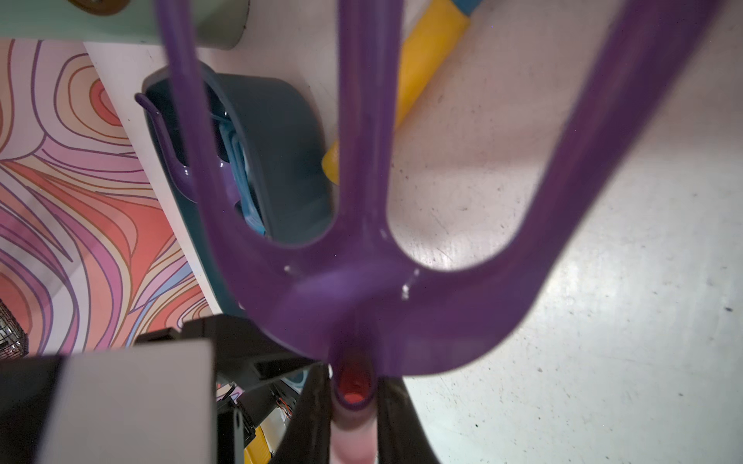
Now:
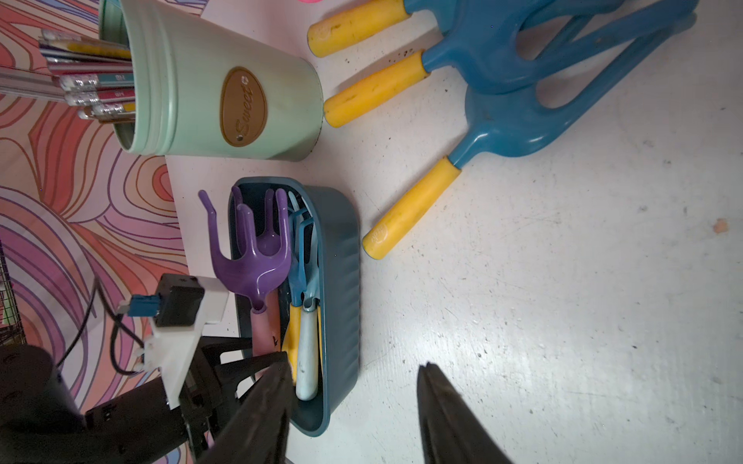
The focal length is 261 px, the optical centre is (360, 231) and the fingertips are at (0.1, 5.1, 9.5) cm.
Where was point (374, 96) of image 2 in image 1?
out of view
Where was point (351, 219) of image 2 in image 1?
[309, 127]
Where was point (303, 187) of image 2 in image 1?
[218, 77]
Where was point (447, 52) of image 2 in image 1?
out of view
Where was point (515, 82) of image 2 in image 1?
out of view
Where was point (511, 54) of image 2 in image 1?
out of view
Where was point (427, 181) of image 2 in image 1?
[412, 49]
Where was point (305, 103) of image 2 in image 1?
out of view
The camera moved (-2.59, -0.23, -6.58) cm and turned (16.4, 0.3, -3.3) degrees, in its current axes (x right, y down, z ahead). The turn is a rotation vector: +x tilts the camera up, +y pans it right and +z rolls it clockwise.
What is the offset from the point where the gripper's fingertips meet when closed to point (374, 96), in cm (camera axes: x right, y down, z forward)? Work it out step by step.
Match in image 1: out of view, so can't triangulate
Depth by eye ≈ 20.6 cm
Right of the camera ≈ 1.1 cm
Down from the camera ≈ -10.0 cm
From the fingertips = (right, down, depth) - fingertips = (1.1, -10.0, 20.6) - (0.1, 5.1, 9.5) = (1.0, -15.1, 11.1) cm
Between the fingers? no
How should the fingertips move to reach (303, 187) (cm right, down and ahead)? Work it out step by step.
Match in image 1: (218, 77)
Lens distortion: small
Without the rotation = (218, 77) rotated by (-16.4, -0.3, 3.3) degrees = (239, 158)
Disparity in x = 239 - 303 = -64 px
Pixels from centre = 239 - 360 = -121 px
Depth = (focal length * move right - pixels from centre * move ahead) / disparity = (261 * (-2.59) - (-121) * (-6.58)) / (-64) = (-675.99 - 796.18) / (-64) = -1472.17 / (-64) = 23.0 cm
Right of the camera ≈ -5.0 cm
Down from the camera ≈ -3.6 cm
From the fingertips = (right, down, depth) - fingertips = (-5.0, -3.6, 23.0) - (0.1, 5.1, 9.5) = (-5.1, -8.7, 13.5) cm
Between the fingers? no
